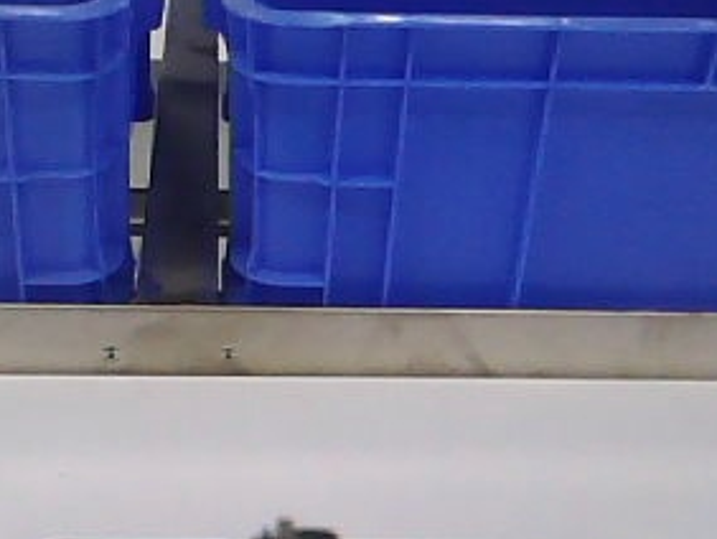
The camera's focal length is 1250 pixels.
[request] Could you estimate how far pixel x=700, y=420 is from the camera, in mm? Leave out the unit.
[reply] 589
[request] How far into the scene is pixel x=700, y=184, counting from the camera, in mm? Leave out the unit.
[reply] 590
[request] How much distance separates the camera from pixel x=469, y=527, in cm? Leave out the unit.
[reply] 49.6
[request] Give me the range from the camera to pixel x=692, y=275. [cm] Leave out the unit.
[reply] 61.6
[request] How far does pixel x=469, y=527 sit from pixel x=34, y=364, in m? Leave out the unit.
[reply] 0.229
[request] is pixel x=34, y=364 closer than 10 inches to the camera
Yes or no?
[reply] no
